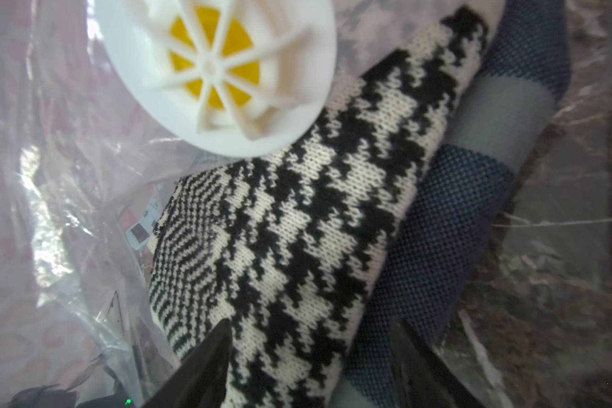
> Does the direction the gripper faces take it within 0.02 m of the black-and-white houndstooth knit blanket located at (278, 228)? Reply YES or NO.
NO
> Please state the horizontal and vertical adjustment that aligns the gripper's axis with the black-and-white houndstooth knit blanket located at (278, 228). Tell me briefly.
It's 0.6 in to the left and 1.1 in up.
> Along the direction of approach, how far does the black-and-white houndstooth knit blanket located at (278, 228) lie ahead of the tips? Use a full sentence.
The approach depth from the fingertips to the black-and-white houndstooth knit blanket located at (278, 228) is about 1.1 in.
